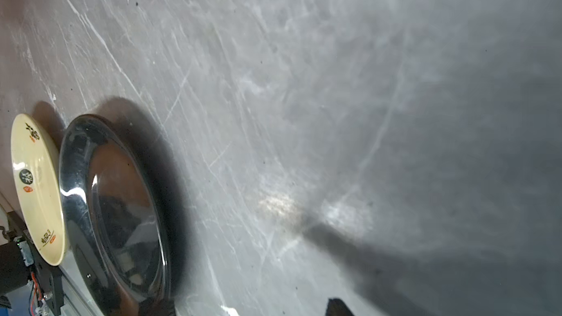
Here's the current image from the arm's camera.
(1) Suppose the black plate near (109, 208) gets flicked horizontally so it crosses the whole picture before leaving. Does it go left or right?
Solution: right
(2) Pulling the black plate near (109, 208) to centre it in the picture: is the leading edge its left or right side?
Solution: right
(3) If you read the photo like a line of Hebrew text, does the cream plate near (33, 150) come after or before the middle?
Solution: after
